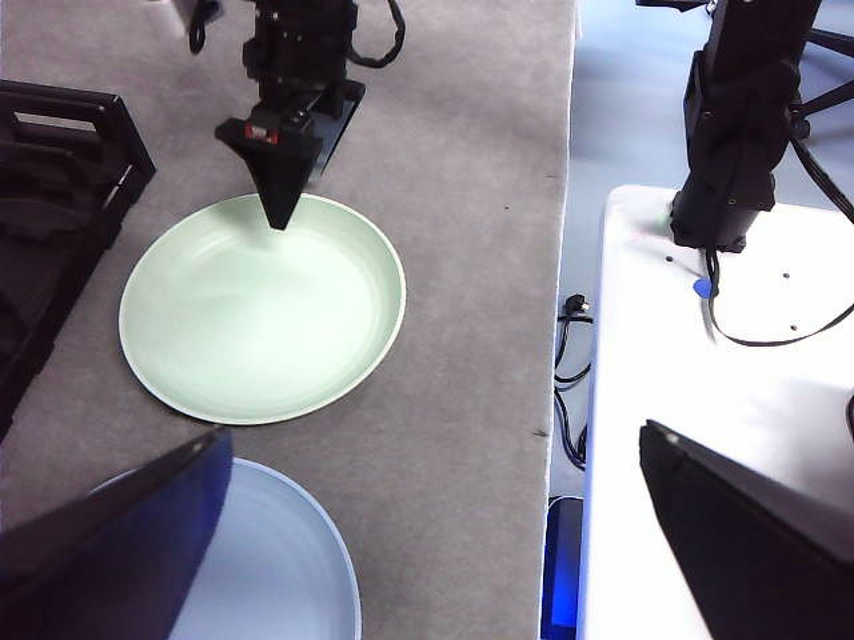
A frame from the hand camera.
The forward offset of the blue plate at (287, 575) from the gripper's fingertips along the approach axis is 0.165m.
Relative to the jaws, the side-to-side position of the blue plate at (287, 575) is 0.087m left.
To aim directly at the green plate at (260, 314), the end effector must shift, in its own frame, down.
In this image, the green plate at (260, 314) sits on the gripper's left.
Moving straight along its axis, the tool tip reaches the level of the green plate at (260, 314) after 0.312m.
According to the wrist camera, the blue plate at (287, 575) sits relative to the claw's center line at 0.191m down.
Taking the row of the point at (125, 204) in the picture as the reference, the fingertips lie below it.
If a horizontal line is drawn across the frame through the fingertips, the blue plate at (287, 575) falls below it.
